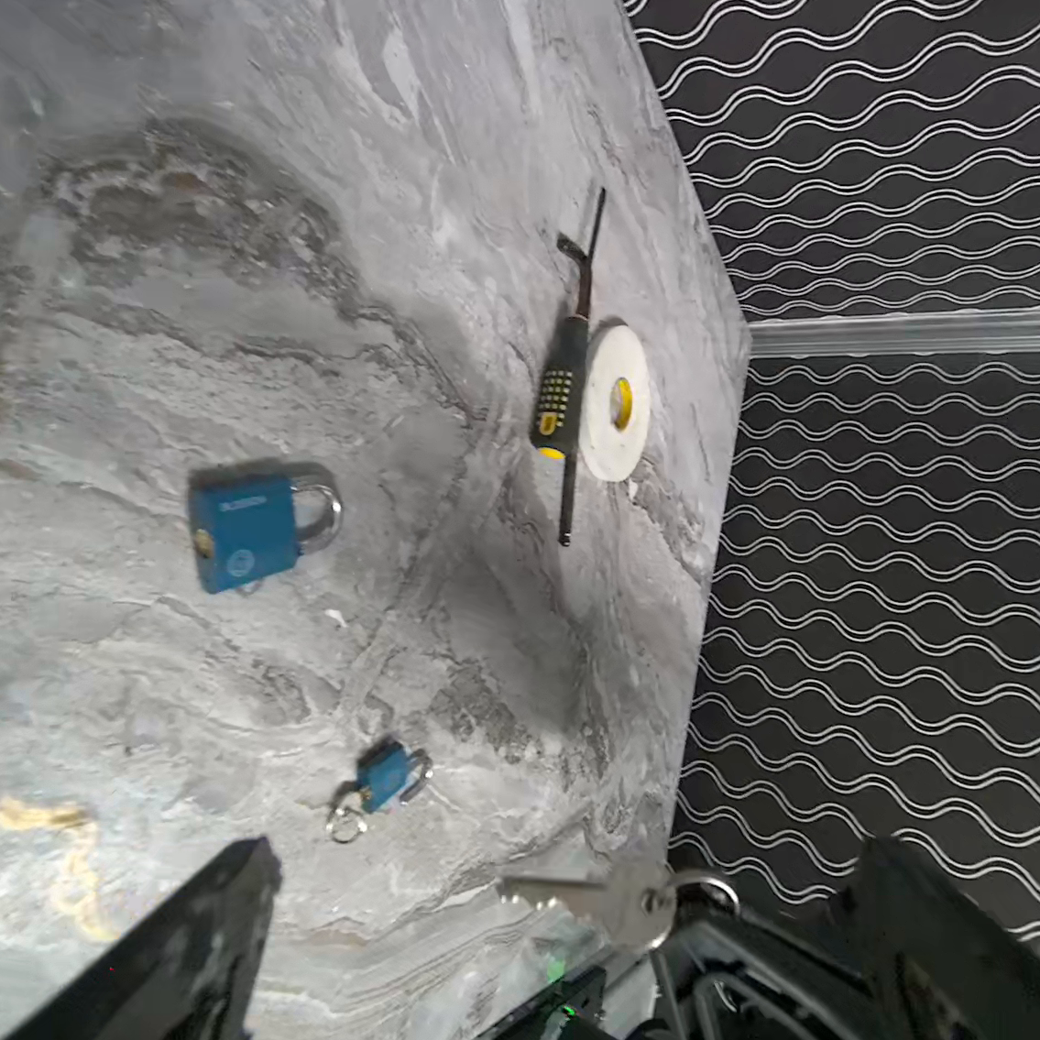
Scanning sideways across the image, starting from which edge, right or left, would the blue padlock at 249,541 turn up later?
right
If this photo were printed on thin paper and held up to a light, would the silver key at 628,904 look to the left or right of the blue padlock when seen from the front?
right
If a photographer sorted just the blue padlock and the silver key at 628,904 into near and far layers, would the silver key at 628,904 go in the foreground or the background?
the foreground
